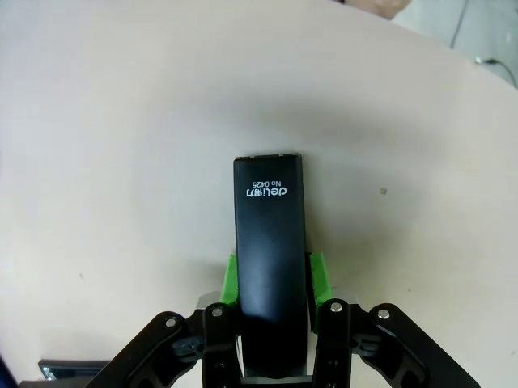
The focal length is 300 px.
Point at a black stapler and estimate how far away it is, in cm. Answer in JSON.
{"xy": [271, 234], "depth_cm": 11.9}
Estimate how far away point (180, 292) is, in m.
0.164
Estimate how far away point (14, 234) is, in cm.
17.6
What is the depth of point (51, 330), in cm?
18.3
